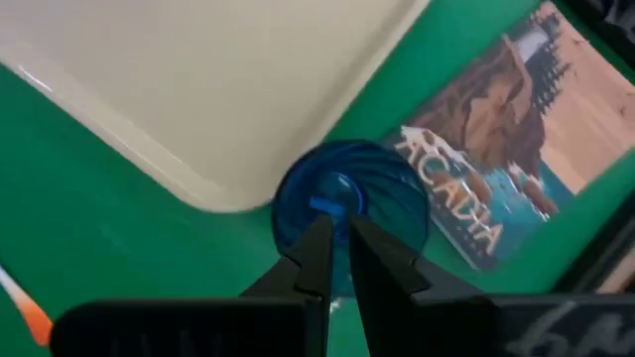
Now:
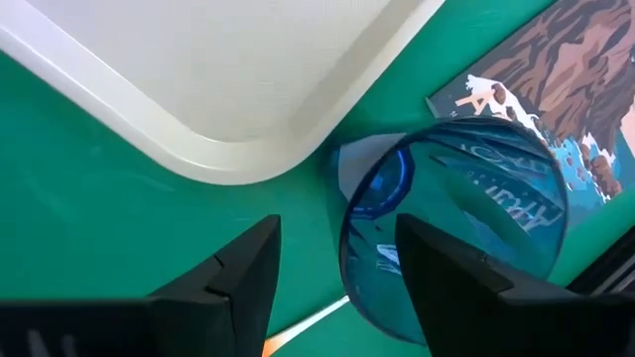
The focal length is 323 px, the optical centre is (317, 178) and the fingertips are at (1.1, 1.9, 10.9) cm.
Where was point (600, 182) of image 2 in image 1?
[536, 203]
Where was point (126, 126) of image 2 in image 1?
[159, 174]
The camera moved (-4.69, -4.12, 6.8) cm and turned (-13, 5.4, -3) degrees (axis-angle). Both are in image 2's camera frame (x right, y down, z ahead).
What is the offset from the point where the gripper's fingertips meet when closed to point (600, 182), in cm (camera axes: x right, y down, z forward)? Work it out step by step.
Match in image 1: (536, 203)
Lens distortion: small
With the camera's turn undone = (536, 203) rotated by (13, -5.4, 3) degrees = (495, 140)
Disparity in x = 495 - 600 = -105 px
Pixels from centre = 495 - 317 = 178 px
Depth = (focal length * move right - pixels from centre * move ahead) / disparity = (323 * (-4.69) - 178 * 6.8) / (-105) = (-1514.87 - 1210.4) / (-105) = -2725.27 / (-105) = 26.0 cm
Right of the camera: about 23.2 cm
Down from the camera: about 0.4 cm
Offset = (right, down, depth) - fingertips = (23.2, 0.4, 26.0) - (1.1, 1.9, 10.9) = (22.1, -1.5, 15.1) cm
Would closing now pinch that exact spot? no
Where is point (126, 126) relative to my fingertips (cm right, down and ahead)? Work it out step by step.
Match in image 1: (159, 174)
Lens distortion: small
With the camera's turn undone = (159, 174) rotated by (13, -5.4, 3) degrees = (116, 87)
Disparity in y = 87 - 126 = -39 px
Pixels from centre = 87 - 178 = -91 px
Depth = (focal length * move down - pixels from centre * move ahead) / disparity = (323 * (-4.12) - (-91) * 6.8) / (-39) = (-1330.76 - (-618.8)) / (-39) = -711.96 / (-39) = 18.3 cm
Right of the camera: about -11.0 cm
Down from the camera: about -3.0 cm
Offset = (right, down, depth) - fingertips = (-11.0, -3.0, 18.3) - (1.1, 1.9, 10.9) = (-12.1, -4.9, 7.4) cm
Would closing now pinch that exact spot? no
